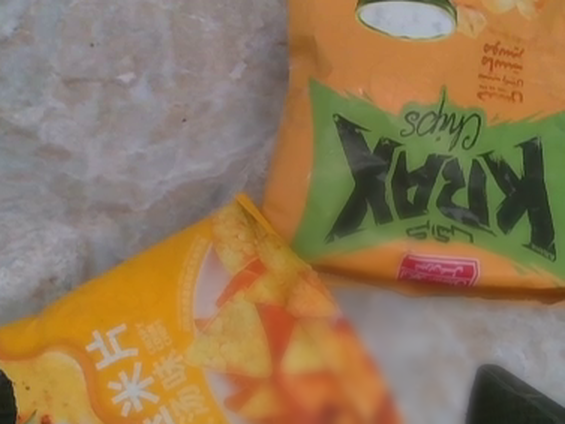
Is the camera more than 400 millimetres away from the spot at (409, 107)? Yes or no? No.
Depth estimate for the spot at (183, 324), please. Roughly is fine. 226 millimetres.
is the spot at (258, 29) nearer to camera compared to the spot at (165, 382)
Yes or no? No.
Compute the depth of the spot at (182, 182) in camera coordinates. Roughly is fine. 265 millimetres.
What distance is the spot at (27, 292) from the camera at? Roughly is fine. 242 millimetres.
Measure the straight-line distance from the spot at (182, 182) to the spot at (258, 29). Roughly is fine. 90 millimetres.
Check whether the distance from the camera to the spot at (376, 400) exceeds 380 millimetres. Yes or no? No.
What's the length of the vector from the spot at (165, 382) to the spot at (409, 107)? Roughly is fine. 147 millimetres.
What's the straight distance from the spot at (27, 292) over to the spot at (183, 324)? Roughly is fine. 72 millimetres.
